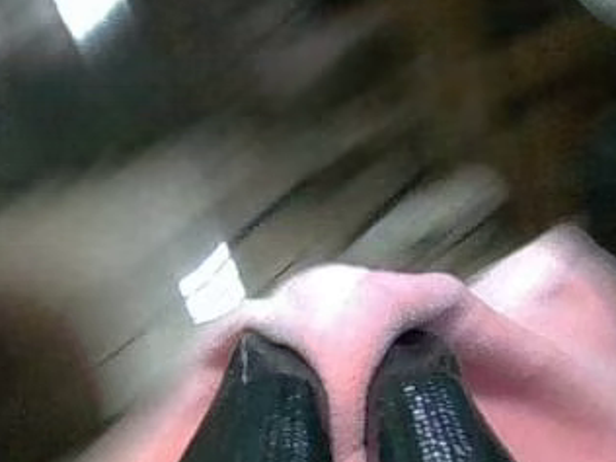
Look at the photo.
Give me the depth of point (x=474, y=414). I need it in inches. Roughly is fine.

3 in

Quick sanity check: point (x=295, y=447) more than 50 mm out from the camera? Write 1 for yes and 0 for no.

1

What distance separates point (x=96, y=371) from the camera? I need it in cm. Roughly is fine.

88 cm

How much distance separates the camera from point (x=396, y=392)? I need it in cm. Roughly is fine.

8 cm

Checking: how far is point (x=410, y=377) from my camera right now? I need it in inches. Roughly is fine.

3 in

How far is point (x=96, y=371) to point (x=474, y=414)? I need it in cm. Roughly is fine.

86 cm

